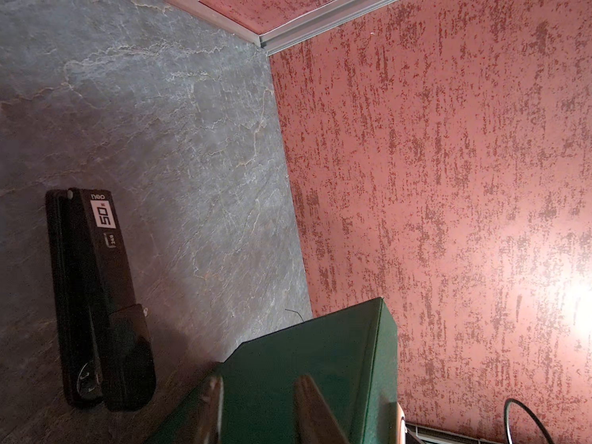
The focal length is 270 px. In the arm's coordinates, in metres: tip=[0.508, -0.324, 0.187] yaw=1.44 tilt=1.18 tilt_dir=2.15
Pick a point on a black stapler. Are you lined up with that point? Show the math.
Black stapler: at (102, 305)
Going straight down, the gripper lands at: (27, 344)
Offset right in the image ≈ 0.020 m
Offset up in the image ≈ 0.024 m
Image right, in the arm's axes = (cos(yaw), sin(yaw)) = (cos(1.44), sin(1.44)) = (0.130, 0.991)
Image up, in the arm's axes = (-sin(yaw), cos(yaw)) = (-0.991, 0.130)
Move = offset right × image right + offset up × image up = 0.020 × (0.130, 0.991) + 0.024 × (-0.991, 0.130) = (-0.021, 0.023) m
Target = tip + move = (0.508, -0.324) + (-0.021, 0.023) = (0.487, -0.301) m
Distance to move = √((-0.021)² + 0.023²) = 0.031 m
Lined up (within 0.02 m)? 0.031 ≥ 0.02, so no
